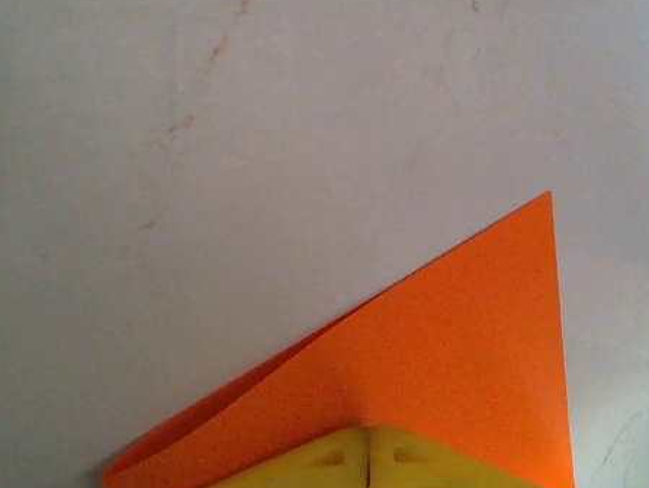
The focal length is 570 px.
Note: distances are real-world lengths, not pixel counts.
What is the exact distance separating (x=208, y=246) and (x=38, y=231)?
0.063 feet

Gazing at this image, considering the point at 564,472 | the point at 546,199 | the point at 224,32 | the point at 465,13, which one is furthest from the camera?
the point at 564,472

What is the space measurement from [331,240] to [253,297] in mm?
15

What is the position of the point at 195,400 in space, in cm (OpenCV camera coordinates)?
(-1.6, 2.0, 7.4)

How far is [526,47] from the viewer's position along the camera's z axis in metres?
0.105

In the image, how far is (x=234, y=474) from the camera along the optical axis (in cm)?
7.8

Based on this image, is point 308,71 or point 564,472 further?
point 564,472

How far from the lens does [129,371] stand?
68mm

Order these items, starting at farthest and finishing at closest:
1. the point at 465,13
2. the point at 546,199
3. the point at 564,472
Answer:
the point at 564,472 > the point at 546,199 > the point at 465,13

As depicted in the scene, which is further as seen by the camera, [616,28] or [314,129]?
[616,28]

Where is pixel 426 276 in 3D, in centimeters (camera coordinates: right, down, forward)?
(1.7, 0.6, 9.7)

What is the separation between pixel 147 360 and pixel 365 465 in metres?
0.032

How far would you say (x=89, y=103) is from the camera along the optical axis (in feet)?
0.200

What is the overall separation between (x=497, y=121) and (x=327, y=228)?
0.139ft

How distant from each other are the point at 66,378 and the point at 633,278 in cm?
14.2

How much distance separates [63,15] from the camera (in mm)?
58

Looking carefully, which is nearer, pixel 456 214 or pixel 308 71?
pixel 308 71

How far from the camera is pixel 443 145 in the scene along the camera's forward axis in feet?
0.313

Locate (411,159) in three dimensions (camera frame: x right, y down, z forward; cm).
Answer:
(1.4, -1.4, 9.1)

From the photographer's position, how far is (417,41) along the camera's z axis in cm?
8.8

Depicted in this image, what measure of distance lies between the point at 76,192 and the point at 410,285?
5.4 centimetres

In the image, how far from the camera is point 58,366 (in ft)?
0.208

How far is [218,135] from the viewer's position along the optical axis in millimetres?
70
